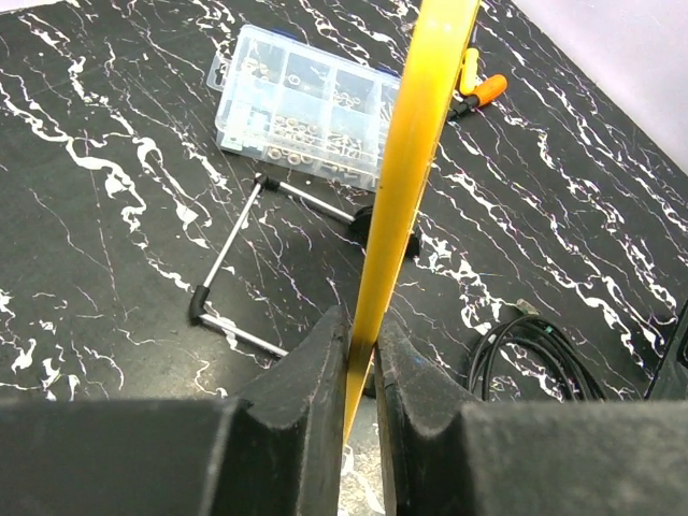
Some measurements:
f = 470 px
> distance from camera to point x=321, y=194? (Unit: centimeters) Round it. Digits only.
46
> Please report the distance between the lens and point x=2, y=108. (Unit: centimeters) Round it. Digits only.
39
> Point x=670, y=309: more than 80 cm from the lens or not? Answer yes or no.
no
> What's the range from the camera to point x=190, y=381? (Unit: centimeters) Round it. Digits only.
35
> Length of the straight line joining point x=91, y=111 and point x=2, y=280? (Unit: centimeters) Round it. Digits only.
17
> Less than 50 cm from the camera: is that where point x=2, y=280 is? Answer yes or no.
yes
